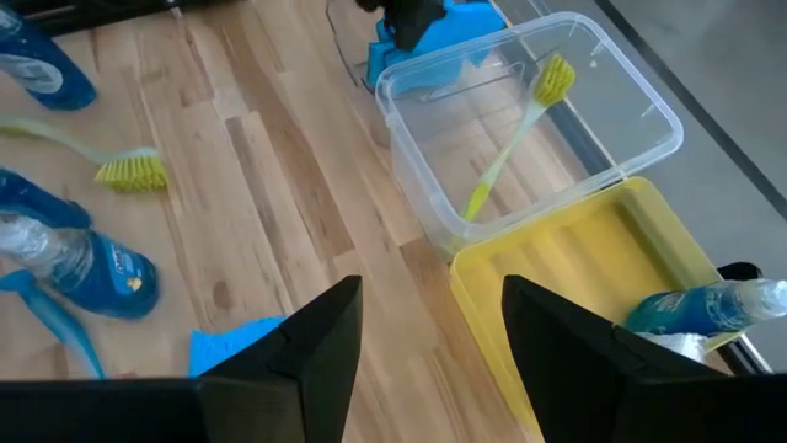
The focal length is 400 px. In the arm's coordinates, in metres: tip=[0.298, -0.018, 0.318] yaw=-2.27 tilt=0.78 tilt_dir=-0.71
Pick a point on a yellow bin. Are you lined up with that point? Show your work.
Yellow bin: at (577, 282)
Spot straight below the gripper: (408, 372)
Offset right in the picture: about 0.197 m
Offset up in the picture: about 0.098 m
Picture right, in the arm's axes = (cos(yaw), sin(yaw)) = (cos(-2.27), sin(-2.27)) = (-0.644, -0.765)
Picture up, in the arm's axes = (-sin(yaw), cos(yaw)) = (0.765, -0.644)
Move = offset right * picture right + offset up * picture up = 0.197 * (-0.644, -0.765) + 0.098 * (0.765, -0.644) = (-0.052, -0.214) m
Target = tip + move = (0.298, -0.018) + (-0.052, -0.214) = (0.246, -0.232) m
Length of the move = sqrt((-0.052)^2 + (-0.214)^2) = 0.220 m
Lined up (within 0.02 m)? 0.220 >= 0.02, so no
